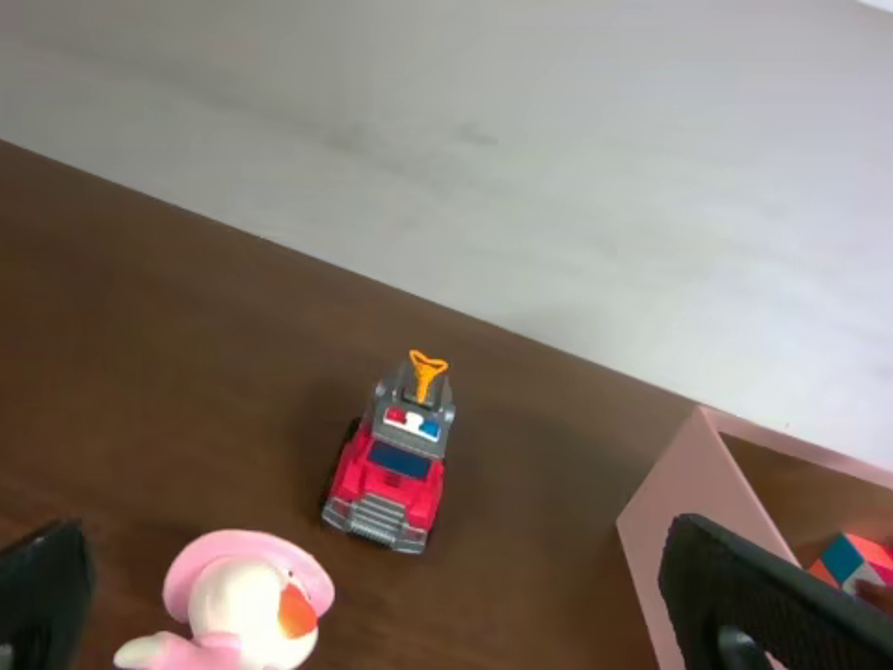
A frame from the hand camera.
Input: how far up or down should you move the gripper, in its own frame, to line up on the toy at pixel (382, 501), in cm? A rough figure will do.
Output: You'd move 14 centimetres down.
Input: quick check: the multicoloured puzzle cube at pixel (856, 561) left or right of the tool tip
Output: The answer is right.
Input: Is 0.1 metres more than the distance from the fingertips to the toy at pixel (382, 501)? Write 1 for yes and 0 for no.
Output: 0
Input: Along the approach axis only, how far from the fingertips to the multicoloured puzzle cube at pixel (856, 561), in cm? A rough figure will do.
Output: Still 20 centimetres.
